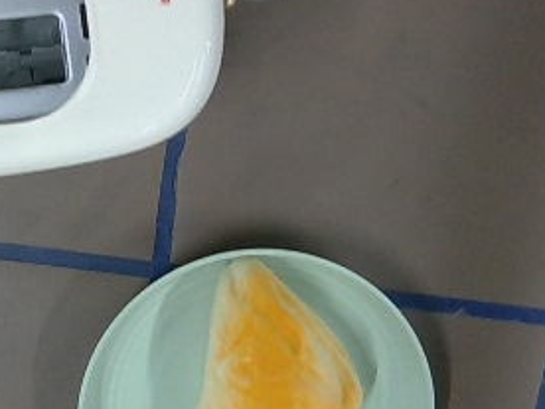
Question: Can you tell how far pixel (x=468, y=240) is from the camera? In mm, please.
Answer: 534

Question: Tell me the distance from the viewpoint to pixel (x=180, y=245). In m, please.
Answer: 0.510

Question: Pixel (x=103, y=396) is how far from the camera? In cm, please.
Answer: 50.7

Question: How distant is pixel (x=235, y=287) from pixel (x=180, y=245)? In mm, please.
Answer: 45

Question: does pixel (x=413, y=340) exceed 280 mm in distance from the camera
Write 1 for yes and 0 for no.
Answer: 1

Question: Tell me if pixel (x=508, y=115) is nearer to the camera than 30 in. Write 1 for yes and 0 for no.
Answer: 1

